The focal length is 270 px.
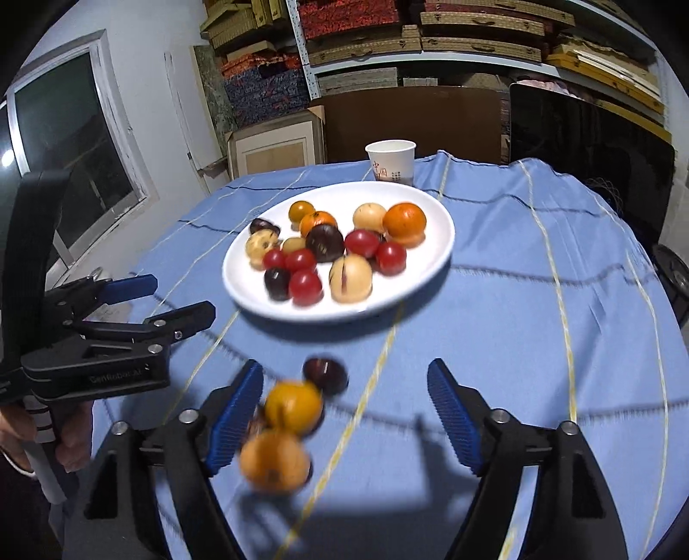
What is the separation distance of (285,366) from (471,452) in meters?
0.17

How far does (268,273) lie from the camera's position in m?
0.24

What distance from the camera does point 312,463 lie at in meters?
0.15

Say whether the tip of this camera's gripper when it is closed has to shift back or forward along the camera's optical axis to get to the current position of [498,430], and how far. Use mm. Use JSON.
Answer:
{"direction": "back", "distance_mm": 64}

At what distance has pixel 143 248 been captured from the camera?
3.524 ft

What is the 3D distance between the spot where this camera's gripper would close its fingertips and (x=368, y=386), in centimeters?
6.9

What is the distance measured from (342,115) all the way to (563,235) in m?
1.16

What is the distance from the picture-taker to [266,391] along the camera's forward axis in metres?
0.20

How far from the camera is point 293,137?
1166 mm

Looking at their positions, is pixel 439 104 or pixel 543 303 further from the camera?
pixel 439 104

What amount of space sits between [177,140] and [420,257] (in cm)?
151.3

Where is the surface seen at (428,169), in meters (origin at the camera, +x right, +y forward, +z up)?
(0.152, 0.437, 0.231)

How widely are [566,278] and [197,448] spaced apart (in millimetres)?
327

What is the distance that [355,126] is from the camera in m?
1.08

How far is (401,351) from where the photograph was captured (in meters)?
0.20

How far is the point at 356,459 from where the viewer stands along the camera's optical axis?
0.15 m

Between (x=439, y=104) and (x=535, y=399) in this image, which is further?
(x=439, y=104)

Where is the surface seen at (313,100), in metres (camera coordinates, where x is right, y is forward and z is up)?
(-0.163, 1.057, 0.963)

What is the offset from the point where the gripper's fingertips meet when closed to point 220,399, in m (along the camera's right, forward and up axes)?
(-0.047, -0.047, -0.002)

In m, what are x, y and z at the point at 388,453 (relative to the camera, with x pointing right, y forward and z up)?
(0.027, 0.149, -0.104)

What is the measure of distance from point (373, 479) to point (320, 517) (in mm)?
44

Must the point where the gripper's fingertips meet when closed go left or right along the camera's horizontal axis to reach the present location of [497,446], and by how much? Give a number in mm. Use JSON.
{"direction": "right", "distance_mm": 43}

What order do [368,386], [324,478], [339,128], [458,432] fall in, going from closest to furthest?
1. [458,432]
2. [324,478]
3. [368,386]
4. [339,128]

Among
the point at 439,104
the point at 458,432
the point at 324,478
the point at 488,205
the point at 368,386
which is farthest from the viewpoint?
the point at 439,104

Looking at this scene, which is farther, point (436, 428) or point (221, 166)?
point (221, 166)

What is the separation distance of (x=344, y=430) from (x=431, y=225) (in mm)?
227

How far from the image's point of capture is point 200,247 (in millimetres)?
396
